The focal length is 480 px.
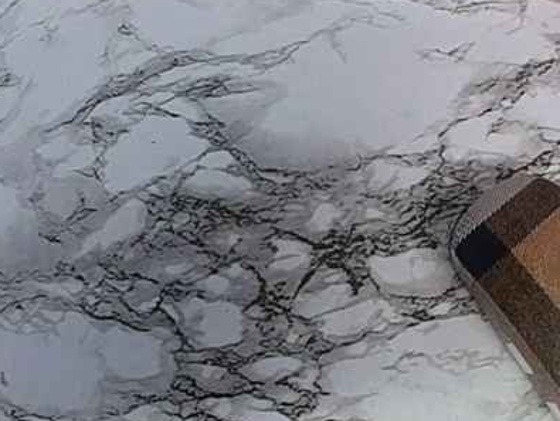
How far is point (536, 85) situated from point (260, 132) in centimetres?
15.7

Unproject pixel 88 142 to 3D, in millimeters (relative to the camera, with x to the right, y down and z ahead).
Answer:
(-107, -39, 253)

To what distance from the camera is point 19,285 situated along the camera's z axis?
0.228m

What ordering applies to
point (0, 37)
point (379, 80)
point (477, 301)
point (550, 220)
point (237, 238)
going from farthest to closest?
point (0, 37) → point (379, 80) → point (237, 238) → point (477, 301) → point (550, 220)

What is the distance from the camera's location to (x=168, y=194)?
0.236 meters

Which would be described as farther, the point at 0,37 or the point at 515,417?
the point at 0,37

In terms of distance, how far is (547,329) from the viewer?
162mm

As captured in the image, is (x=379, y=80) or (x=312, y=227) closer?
(x=312, y=227)

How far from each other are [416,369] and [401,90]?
5.58 inches

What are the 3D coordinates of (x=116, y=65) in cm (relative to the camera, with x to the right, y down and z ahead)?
(-9.8, -8.8, 27.1)

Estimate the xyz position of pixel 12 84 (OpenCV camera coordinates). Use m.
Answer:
(-0.177, -0.086, 0.278)

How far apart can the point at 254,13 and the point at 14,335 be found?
0.741ft

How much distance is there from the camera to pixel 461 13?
0.260m

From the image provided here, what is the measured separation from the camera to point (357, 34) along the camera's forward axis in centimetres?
25.9

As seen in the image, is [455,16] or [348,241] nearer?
[348,241]

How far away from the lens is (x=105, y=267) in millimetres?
226

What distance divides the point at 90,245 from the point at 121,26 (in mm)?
145

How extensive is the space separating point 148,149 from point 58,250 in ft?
0.232

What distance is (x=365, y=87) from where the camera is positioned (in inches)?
9.70

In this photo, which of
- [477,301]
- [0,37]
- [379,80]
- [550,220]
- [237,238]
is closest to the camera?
[550,220]

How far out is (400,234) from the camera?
0.216 meters

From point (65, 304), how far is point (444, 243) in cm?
18.6

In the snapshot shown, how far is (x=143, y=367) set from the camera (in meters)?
0.207
